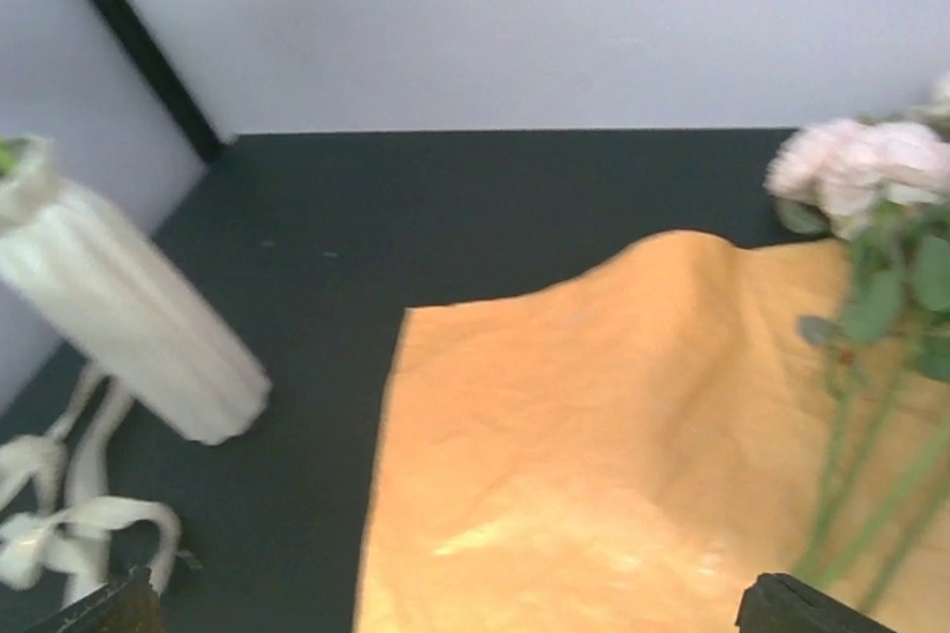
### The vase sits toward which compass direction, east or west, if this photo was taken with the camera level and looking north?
west

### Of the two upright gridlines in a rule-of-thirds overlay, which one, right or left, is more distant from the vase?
right

